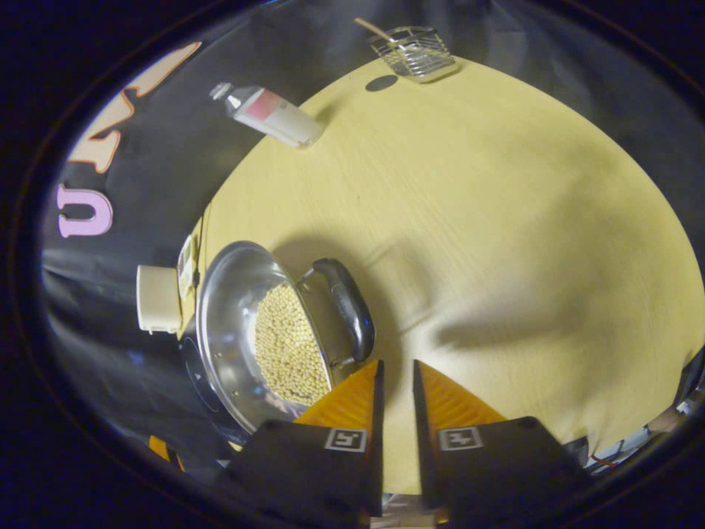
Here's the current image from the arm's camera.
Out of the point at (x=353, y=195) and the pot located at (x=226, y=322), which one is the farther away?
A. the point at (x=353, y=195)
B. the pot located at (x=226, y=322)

B

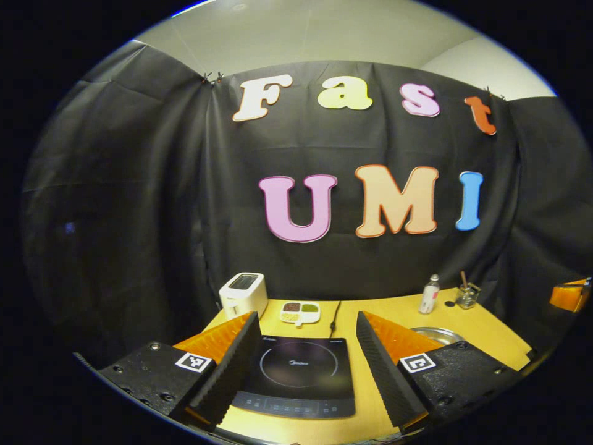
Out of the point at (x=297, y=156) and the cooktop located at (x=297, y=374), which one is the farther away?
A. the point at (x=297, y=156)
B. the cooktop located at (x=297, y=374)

A

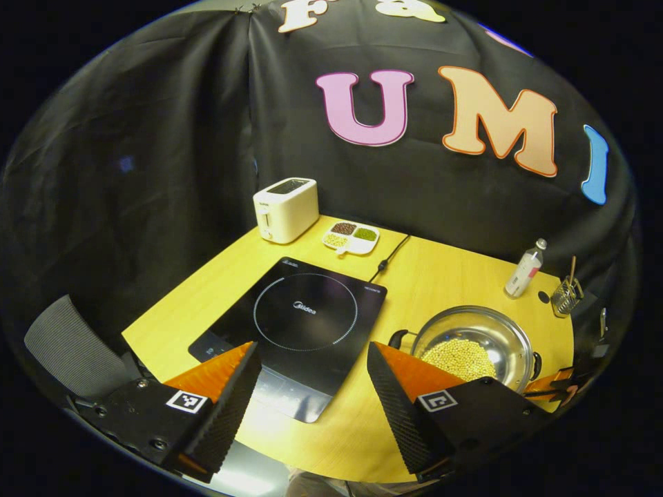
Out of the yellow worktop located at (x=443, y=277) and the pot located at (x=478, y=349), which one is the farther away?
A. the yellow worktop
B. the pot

A

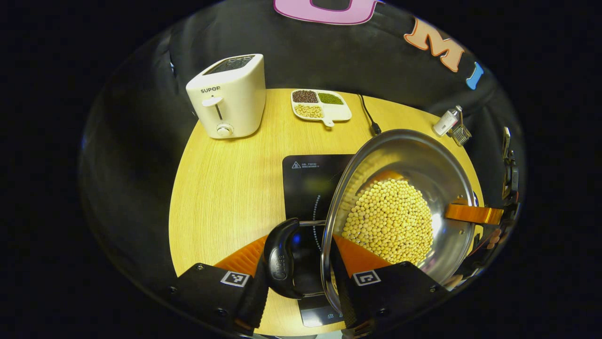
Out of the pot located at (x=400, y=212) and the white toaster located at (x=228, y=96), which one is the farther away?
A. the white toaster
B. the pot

A

